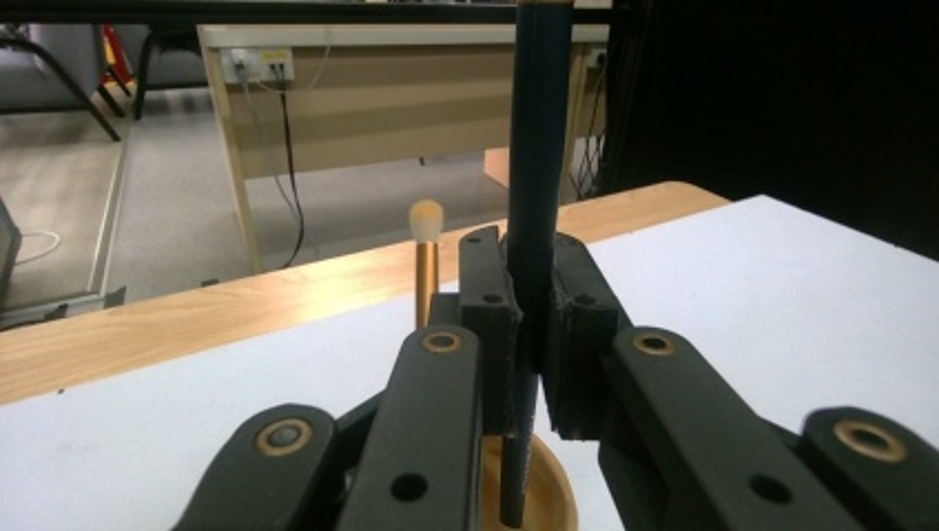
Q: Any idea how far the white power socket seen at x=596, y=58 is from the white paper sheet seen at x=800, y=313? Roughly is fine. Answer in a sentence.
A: The Euclidean distance from the white power socket seen at x=596, y=58 to the white paper sheet seen at x=800, y=313 measures 156 cm.
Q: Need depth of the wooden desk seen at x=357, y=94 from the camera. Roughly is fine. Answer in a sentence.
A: The wooden desk seen at x=357, y=94 is at a depth of 140 cm.
